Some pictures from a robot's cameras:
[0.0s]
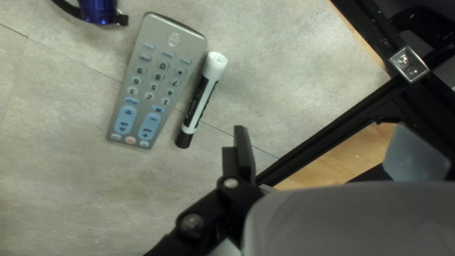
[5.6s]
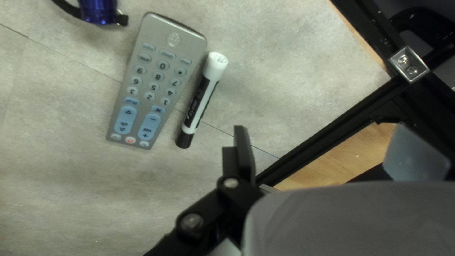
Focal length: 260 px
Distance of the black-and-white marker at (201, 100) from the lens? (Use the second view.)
24.3 cm
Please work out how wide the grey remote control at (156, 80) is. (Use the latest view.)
4.8 cm
